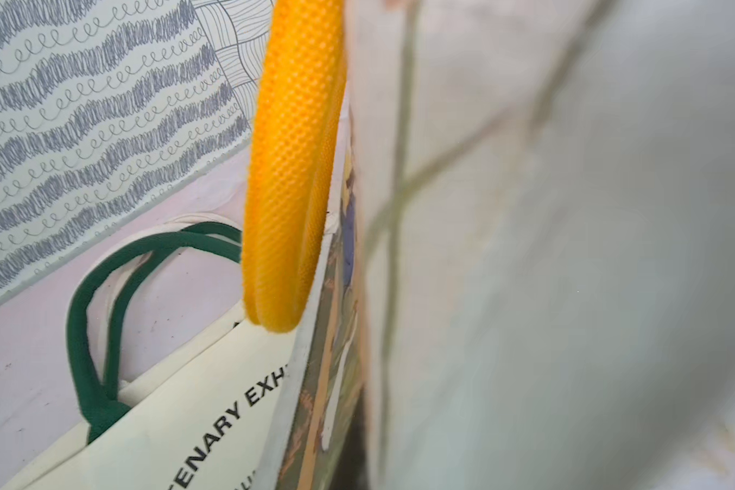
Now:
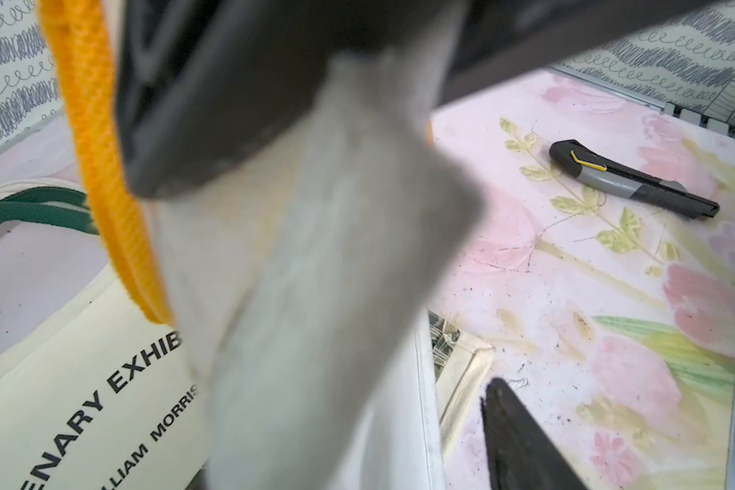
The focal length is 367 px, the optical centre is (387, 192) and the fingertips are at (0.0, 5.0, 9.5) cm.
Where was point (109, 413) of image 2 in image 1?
[243, 423]
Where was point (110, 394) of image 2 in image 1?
[246, 407]
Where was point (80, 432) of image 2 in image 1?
[222, 435]
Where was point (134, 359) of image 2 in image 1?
[266, 379]
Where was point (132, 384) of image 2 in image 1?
[262, 401]
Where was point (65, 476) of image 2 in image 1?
[208, 471]
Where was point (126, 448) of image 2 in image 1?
[255, 460]
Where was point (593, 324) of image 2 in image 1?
out of view
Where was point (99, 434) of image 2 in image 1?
[235, 441]
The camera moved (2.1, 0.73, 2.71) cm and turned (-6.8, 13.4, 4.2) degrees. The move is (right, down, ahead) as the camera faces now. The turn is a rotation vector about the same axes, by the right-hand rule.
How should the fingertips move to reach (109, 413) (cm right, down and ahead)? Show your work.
In image 1: (243, 423)
Lens distortion: small
Without the rotation = (243, 423) rotated by (6.8, -13.4, -4.2) degrees = (165, 403)
Disparity in x = 165 - 109 = 56 px
Pixels from centre = 165 - 387 = -222 px
Depth = (focal length × move right - pixels from centre × move ahead) / disparity = (367 × 2.1 - (-222) × 2.71) / 56 = (770.7 - (-601.62)) / 56 = 1372.32 / 56 = 24.5 cm
Right of the camera ≈ -18.6 cm
Down from the camera ≈ 13.8 cm
Offset = (right, down, depth) - fingertips = (-18.6, 13.8, 24.5) - (0.0, 5.0, 9.5) = (-18.6, 8.8, 15.0) cm
Would the fingertips close on that exact spot? no
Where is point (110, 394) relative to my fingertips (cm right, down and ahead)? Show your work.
In image 1: (246, 407)
Lens distortion: small
Without the rotation = (246, 407) rotated by (6.8, -13.4, -4.2) degrees = (166, 386)
Disparity in x = 166 - 110 = 56 px
Pixels from centre = 166 - 387 = -221 px
Depth = (focal length × move right - pixels from centre × move ahead) / disparity = (367 × 2.1 - (-221) × 2.71) / 56 = (770.7 - (-598.91)) / 56 = 1369.61 / 56 = 24.5 cm
Right of the camera ≈ -18.5 cm
Down from the camera ≈ 12.7 cm
Offset = (right, down, depth) - fingertips = (-18.5, 12.7, 24.5) - (0.0, 5.0, 9.5) = (-18.5, 7.7, 15.0) cm
Would the fingertips close on that exact spot? no
